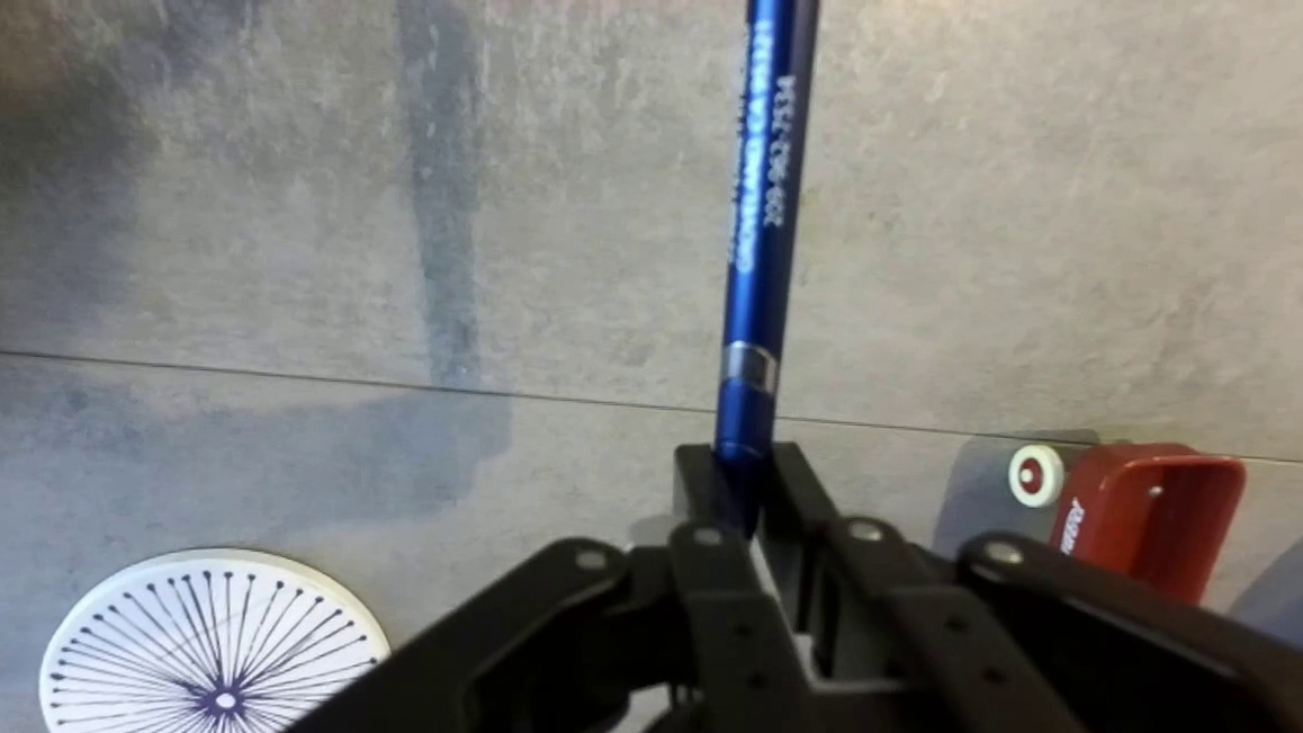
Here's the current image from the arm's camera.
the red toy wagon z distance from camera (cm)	26.8
